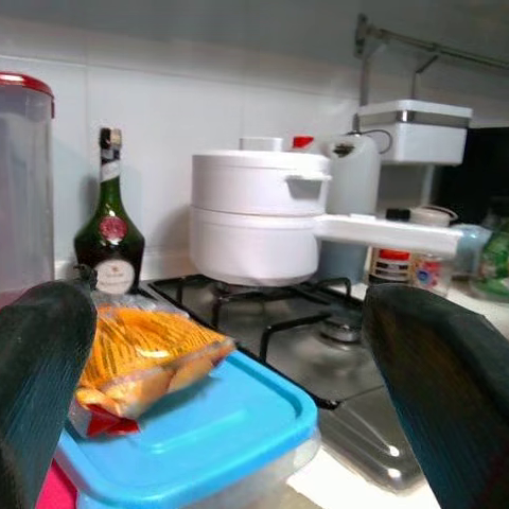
Pushing it toward the image centre, which direction does the dark bottle near (108,244) go: right or left? right
If the photo were mistakenly rotated 180 degrees and then flipped left-to-right, which side of centre would the dark bottle near (108,244) be on, left or right? left
